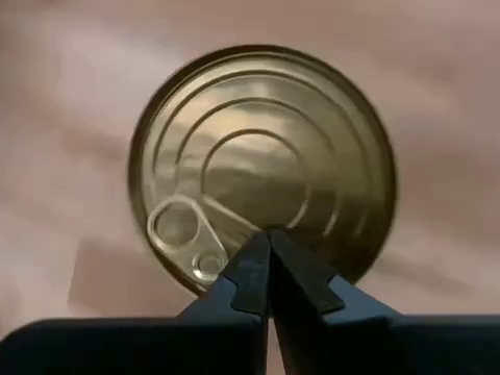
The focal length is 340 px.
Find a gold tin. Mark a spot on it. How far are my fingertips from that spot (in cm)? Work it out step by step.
Where the fingertips would meet: at (271, 247), depth ≈ 10.9 cm
Gold tin: at (261, 154), depth ≈ 13.3 cm
Forward = object depth − fingertip depth = 13.3 − 10.9 = 2.4 cm
Right of the fingertips ≈ -0.1 cm
Down from the fingertips ≈ -3.2 cm
Total distance = √(forward² + right² + down²) = √(2.4² + (-0.1)² + (-3.2)²) = 4.0 cm
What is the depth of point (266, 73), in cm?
12.9
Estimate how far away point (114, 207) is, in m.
0.157
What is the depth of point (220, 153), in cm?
13.7
